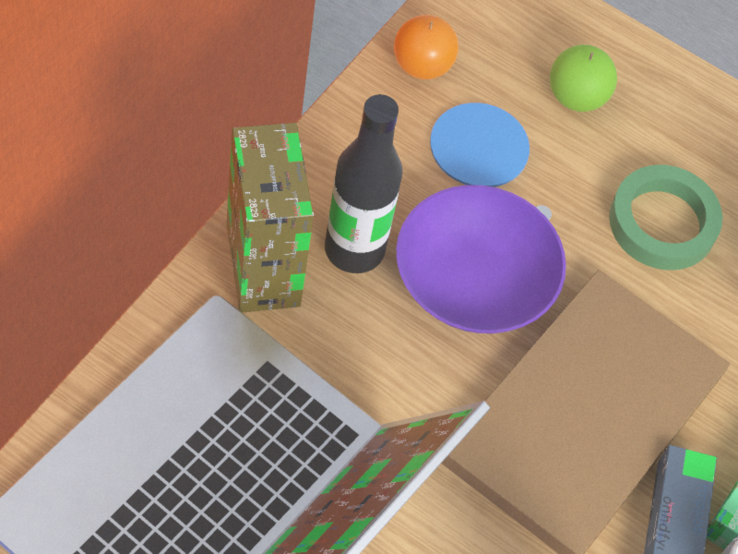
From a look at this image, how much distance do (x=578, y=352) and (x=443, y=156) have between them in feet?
0.84

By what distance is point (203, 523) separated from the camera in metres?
1.43

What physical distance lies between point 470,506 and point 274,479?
0.585 ft

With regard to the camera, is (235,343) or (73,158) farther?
(73,158)

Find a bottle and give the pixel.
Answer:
(365,191)

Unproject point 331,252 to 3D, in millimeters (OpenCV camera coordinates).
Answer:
(-36, -23, 1579)

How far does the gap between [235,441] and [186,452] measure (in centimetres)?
4.5

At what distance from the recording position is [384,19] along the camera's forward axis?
9.255ft

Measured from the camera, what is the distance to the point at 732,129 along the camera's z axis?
1.72 metres

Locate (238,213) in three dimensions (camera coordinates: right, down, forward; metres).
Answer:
(-0.117, -0.057, 1.475)

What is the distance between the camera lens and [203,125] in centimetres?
203.2

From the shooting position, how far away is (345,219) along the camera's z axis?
1514 mm

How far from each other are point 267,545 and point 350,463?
10.3 centimetres

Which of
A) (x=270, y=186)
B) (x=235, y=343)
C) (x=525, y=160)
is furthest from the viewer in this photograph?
(x=525, y=160)

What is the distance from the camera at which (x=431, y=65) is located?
5.487 feet

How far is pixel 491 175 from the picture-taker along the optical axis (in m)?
1.66

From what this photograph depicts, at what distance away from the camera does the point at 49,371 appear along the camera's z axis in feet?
6.72

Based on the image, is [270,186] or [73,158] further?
[73,158]
